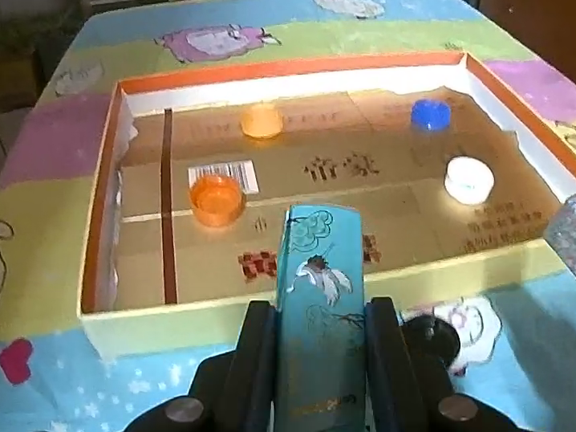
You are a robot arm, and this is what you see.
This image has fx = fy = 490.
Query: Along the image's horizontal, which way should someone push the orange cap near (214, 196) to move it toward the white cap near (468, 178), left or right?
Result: Right.
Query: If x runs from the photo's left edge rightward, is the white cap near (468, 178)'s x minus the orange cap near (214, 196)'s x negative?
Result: No.
